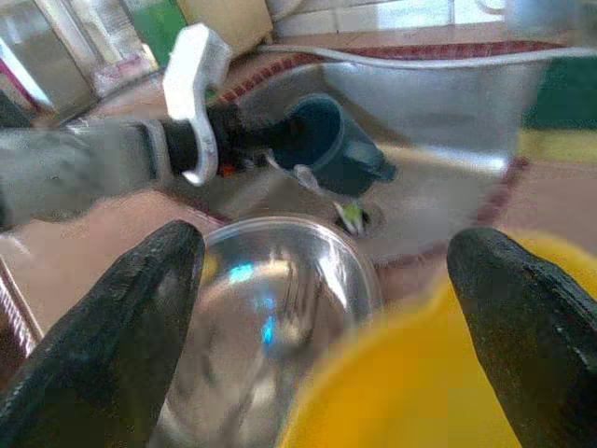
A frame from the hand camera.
**Question:** whats closer to the camera the surface at (131, 339) or the surface at (422, 119)
**Answer:** the surface at (131, 339)

**Question:** whats closer to the camera the surface at (371, 26) or the surface at (563, 197)
**Answer:** the surface at (563, 197)

**Question:** whats closer to the camera the surface at (452, 33) or the surface at (196, 218)
**Answer:** the surface at (196, 218)

